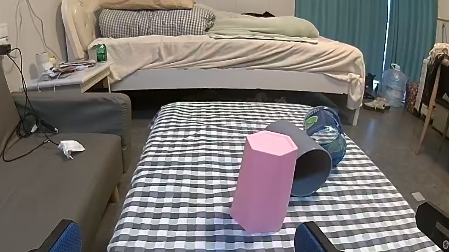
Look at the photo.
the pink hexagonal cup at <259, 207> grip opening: 5cm.
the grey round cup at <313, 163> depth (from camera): 32cm.
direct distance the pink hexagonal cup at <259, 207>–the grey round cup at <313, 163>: 13cm.
